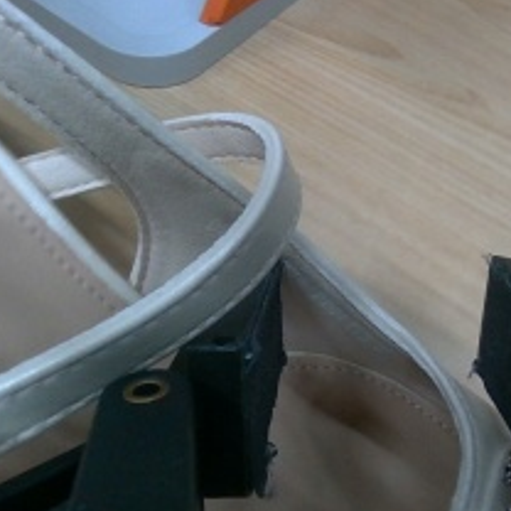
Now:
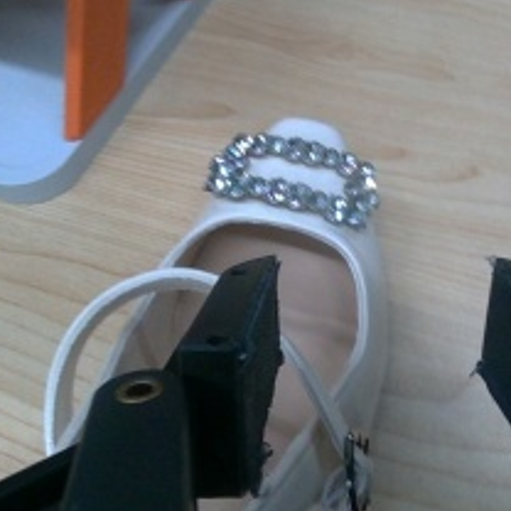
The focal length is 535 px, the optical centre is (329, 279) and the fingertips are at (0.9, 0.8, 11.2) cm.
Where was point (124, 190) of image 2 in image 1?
[250, 104]
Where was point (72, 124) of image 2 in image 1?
[215, 5]
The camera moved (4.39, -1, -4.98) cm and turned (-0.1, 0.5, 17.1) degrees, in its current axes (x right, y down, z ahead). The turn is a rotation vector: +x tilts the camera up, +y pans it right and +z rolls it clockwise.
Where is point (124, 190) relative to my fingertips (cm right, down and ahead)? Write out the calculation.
Same point in image 1: (250, 104)
Lens distortion: small
Without the rotation = (250, 104) rotated by (0.1, -0.5, -17.1) degrees = (197, 134)
Disparity in x = 197 − 124 = 73 px
Pixels from centre = 197 − 329 = -132 px
Depth = (focal length × move right − pixels from centre × move ahead) ÷ disparity = (535 × 4.39 − (-132) × (-4.98)) ÷ 73 = (2348.65 − 657.36) ÷ 73 = 1691.29 ÷ 73 = 23.2 cm
Right of the camera = (x − centre x) × depth ÷ focal length = (124 − 329) × 23.2 ÷ 535 = -8.9 cm
Down from the camera = (y − centre y) × depth ÷ focal length = (190 − 279) × 23.2 ÷ 535 = -3.9 cm
From the fingertips = (right, down, depth) − fingertips = (-8.9, -3.9, 23.2) − (0.9, 0.8, 11.2) = (-9.8, -4.7, 12.0) cm
Is that point where the fingertips would close? no
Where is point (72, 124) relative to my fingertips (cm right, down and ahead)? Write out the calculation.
Same point in image 1: (215, 5)
Lens distortion: small
Without the rotation = (215, 5) rotated by (0.1, -0.5, -17.1) degrees = (134, 50)
Disparity in y = 50 − 124 = -74 px
Pixels from centre = 50 − 279 = -229 px
Depth = (focal length × move down − pixels from centre × move ahead) ÷ disparity = (535 × (-1) − (-229) × (-4.98)) ÷ (-74) = (-535 − 1140.42) ÷ (-74) = -1675.42 ÷ (-74) = 22.6 cm
Right of the camera = (x − centre x) × depth ÷ focal length = (72 − 329) × 22.6 ÷ 535 = -10.9 cm
Down from the camera = (y − centre y) × depth ÷ focal length = (124 − 279) × 22.6 ÷ 535 = -6.5 cm
From the fingertips = (right, down, depth) − fingertips = (-10.9, -6.5, 22.6) − (0.9, 0.8, 11.2) = (-11.8, -7.3, 11.4) cm
Is that point where the fingertips would close? no
